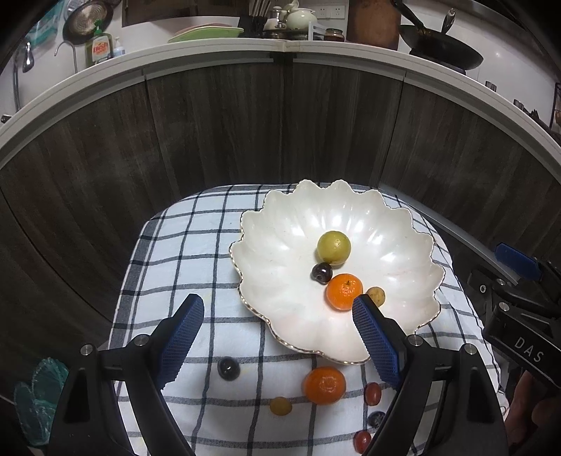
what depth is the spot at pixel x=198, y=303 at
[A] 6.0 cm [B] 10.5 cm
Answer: B
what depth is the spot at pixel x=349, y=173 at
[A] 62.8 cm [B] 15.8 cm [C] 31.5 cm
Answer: A
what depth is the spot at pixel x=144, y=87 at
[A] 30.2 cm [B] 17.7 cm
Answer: A
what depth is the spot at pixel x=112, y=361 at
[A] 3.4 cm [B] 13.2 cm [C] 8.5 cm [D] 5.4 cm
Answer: D
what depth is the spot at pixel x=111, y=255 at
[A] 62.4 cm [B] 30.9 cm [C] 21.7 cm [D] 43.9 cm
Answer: D
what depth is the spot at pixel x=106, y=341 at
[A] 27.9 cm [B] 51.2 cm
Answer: B
